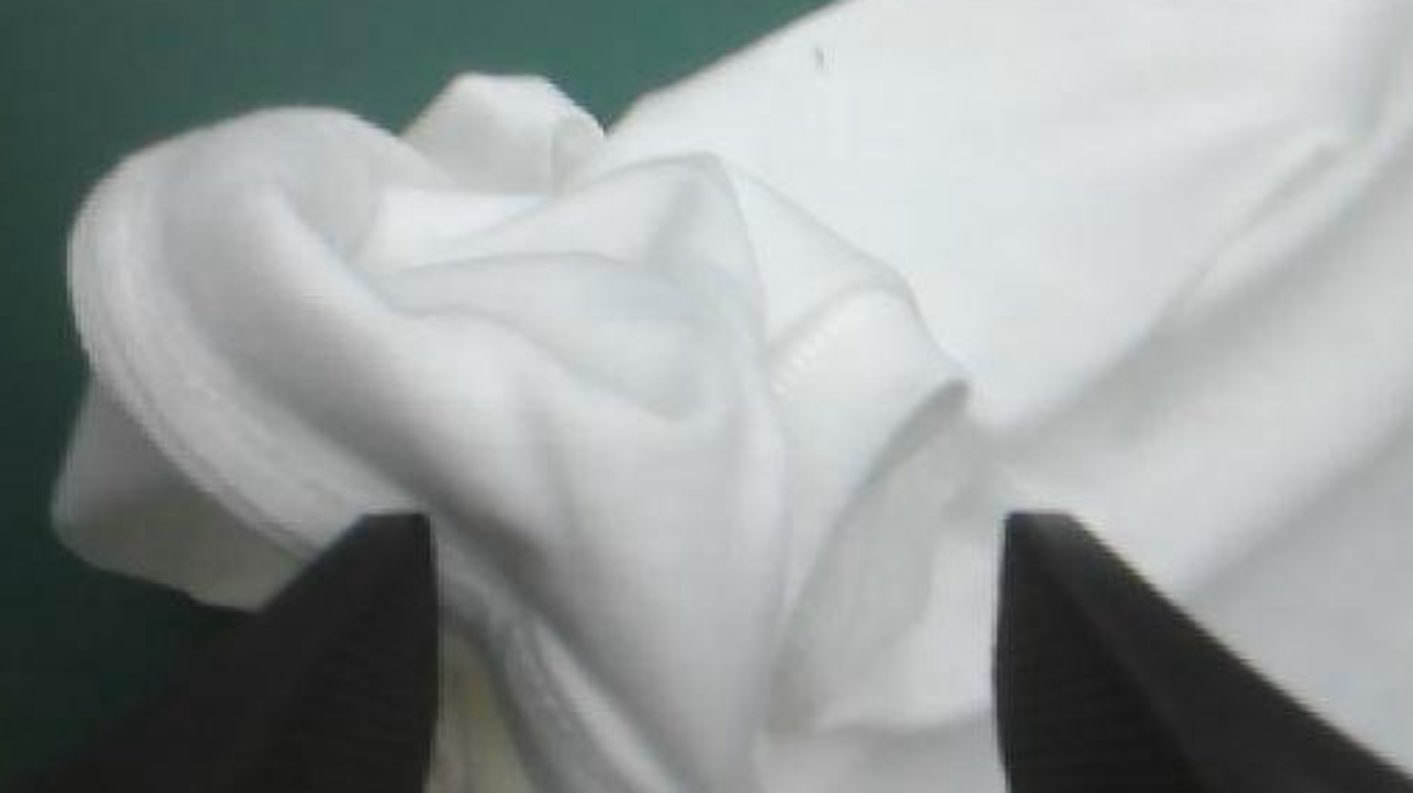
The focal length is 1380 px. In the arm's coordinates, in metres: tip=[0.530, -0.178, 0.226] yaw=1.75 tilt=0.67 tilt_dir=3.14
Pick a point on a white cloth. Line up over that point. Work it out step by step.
White cloth: pixel (1224, 149)
Spot straight below the gripper: (623, 643)
Error right in the image ≈ 0.127 m
Error up in the image ≈ 0.097 m
Image right, in the arm's axes = (cos(yaw), sin(yaw)) = (cos(1.75), sin(1.75)) = (-0.178, 0.984)
Image up, in the arm's axes = (-sin(yaw), cos(yaw)) = (-0.984, -0.178)
Move = error right * image right + error up * image up = 0.127 * (-0.178, 0.984) + 0.097 * (-0.984, -0.178) = (-0.118, 0.108) m
Goal = tip + move = (0.530, -0.178) + (-0.118, 0.108) = (0.412, -0.070) m
Length of the move = sqrt((-0.118)^2 + 0.108^2) = 0.160 m
Lined up before the move (within 0.02 m)? 0.160 >= 0.02, so no
